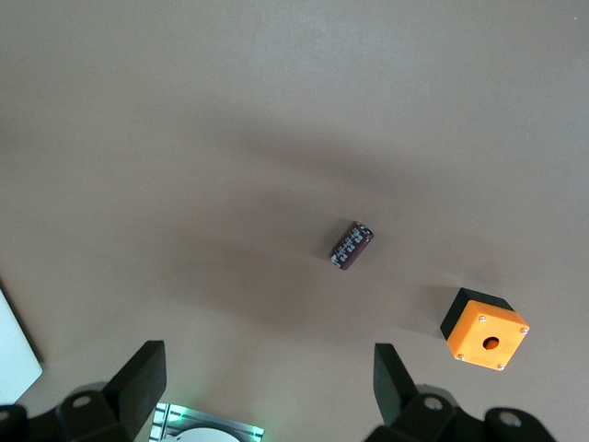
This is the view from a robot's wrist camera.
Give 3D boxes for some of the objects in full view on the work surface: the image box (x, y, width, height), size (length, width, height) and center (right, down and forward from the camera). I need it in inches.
1. orange and black box: [441, 288, 88, 83], [3.2, 3.0, 2.5], [10.2, 5.7, 19.3] in
2. black cylindrical capacitor: [330, 222, 44, 48], [2.5, 1.1, 1.2], [2.9, 1.2, 18.7] in

